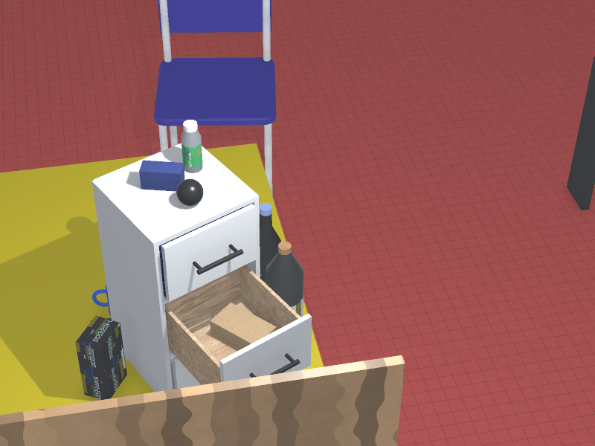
Operator: Which sits further from the lens, the spot at (293, 245) or the block located at (161, 175)?
Robot: spot at (293, 245)
Operator: Which sits further from the lens, the box located at (239, 327) or the spot at (99, 283)?
Robot: spot at (99, 283)
Operator: Which sits further from the lens, the spot at (116, 4) or the ball located at (190, 192)?
Robot: spot at (116, 4)
